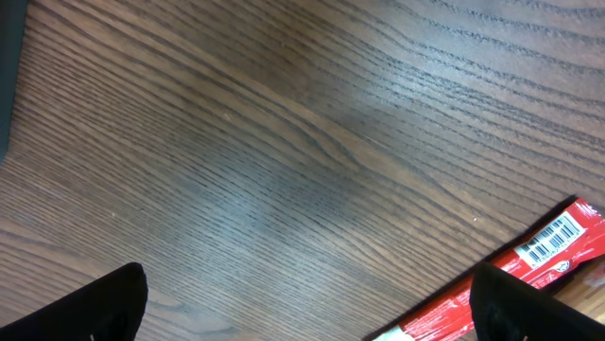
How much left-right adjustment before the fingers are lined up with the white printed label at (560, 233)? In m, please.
0.139 metres right

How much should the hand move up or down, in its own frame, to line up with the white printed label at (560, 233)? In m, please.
0.030 metres down

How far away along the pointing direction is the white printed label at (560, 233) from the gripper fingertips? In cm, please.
About 6.2 centimetres

